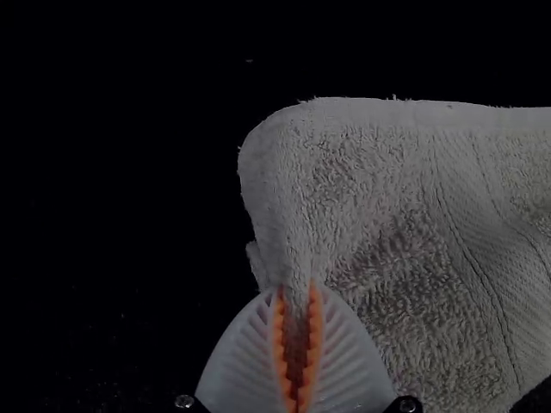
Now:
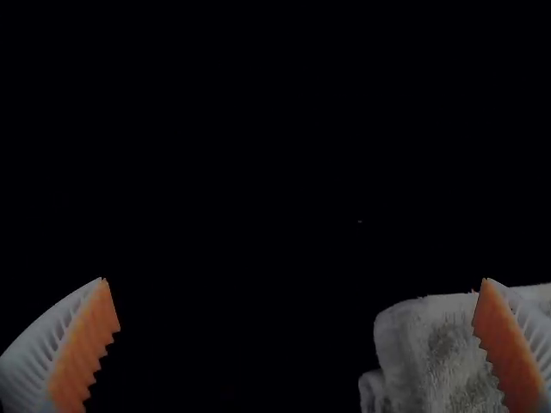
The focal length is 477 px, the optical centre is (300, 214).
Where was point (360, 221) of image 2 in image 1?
[250, 60]
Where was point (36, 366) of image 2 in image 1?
on the gripper
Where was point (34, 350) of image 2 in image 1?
on the gripper
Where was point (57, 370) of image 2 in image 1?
on the gripper
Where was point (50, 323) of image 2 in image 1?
on the gripper
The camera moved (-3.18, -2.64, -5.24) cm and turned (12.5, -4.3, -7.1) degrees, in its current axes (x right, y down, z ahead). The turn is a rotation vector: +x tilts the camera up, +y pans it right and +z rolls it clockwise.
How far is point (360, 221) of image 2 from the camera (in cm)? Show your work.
In image 1: (250, 60)
Lens distortion: too large to triangulate
Estimated depth ≈ 24.6 cm
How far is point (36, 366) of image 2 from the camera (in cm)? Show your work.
In image 1: it moves with the camera, so can't triangulate
Estimated depth ≈ 8.5 cm
